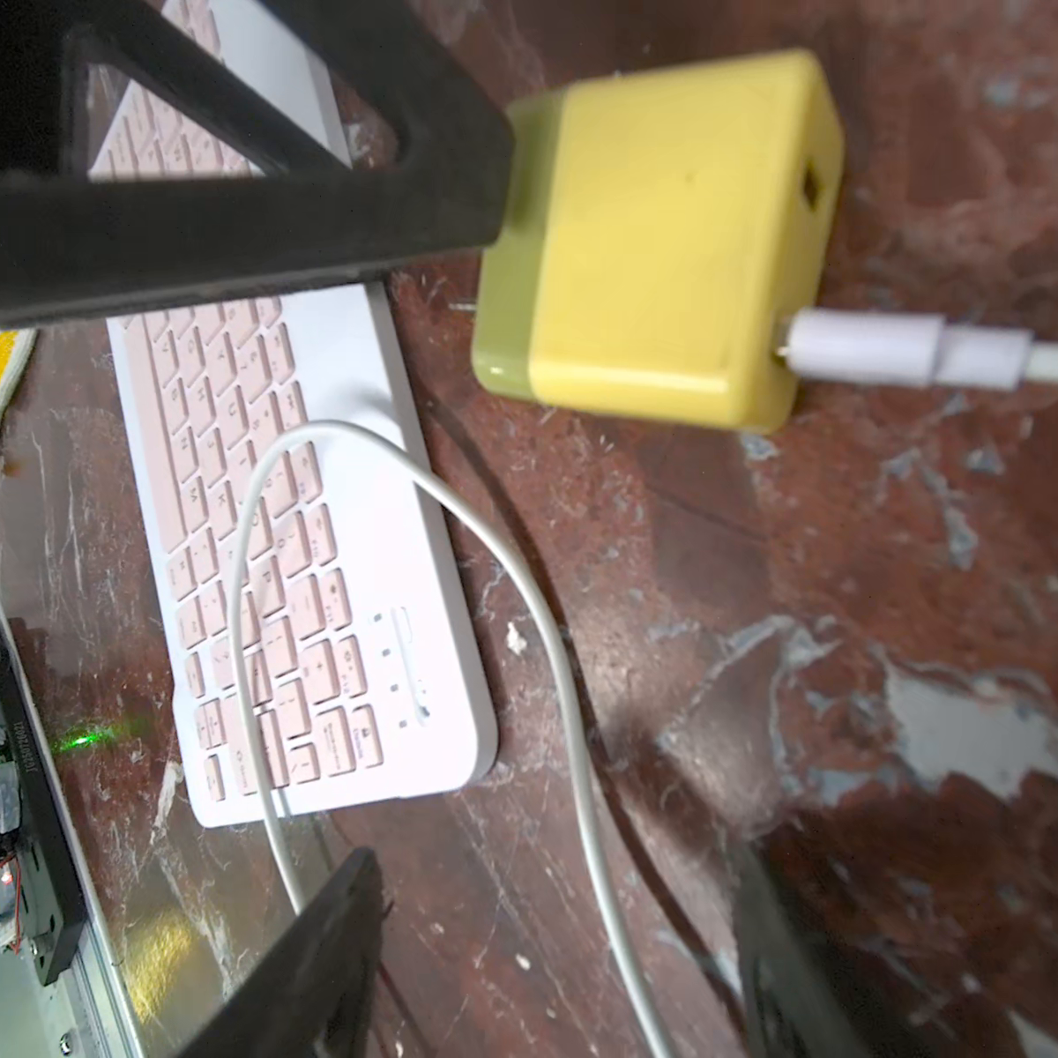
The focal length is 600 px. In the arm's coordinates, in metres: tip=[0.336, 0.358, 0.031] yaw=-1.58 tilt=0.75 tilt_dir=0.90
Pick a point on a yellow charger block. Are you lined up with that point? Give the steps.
Yellow charger block: pixel (657, 255)
Where the gripper would land if lowered vertically: (622, 818)
Gap right in the image ~ 0.020 m
Gap up in the image ~ 0.084 m
Image right, in the arm's axes = (cos(yaw), sin(yaw)) = (cos(-1.58), sin(-1.58)) = (-0.009, -1.000)
Image up, in the arm's axes = (-sin(yaw), cos(yaw)) = (1.000, -0.009)
Move = gap right * image right + gap up * image up = 0.020 * (-0.009, -1.000) + 0.084 * (1.000, -0.009) = (0.084, -0.021) m
Target = tip + move = (0.336, 0.358) + (0.084, -0.021) = (0.420, 0.337) m
Distance to move = sqrt(0.084**2 + (-0.021)**2) = 0.087 m
Lined up (within 0.02 m)? 0.087 >= 0.02, so no
